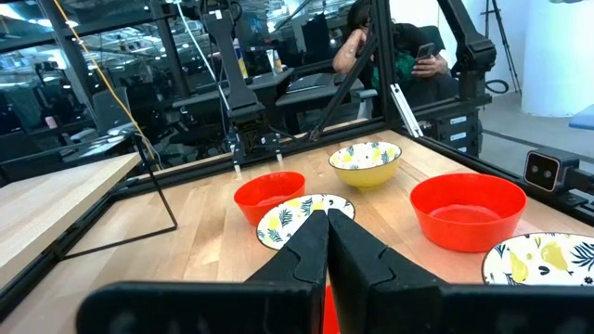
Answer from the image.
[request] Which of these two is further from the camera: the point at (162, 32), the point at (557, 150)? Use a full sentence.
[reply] Between the point at (162, 32) and the point at (557, 150), the more distant from the lens is the point at (162, 32).
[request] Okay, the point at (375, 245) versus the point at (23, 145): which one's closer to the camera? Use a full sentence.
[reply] Comparing the point at (375, 245) with the point at (23, 145), the nearer to the camera is the point at (375, 245).
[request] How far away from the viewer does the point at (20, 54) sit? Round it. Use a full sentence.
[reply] From the lens, the point at (20, 54) is about 3.0 m away.
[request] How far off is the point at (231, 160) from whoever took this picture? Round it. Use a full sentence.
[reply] From the look of it, the point at (231, 160) is 0.8 m from the camera.
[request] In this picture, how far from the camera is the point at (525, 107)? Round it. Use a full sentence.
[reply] Along the camera's viewing axis, the point at (525, 107) is 3.0 m out.
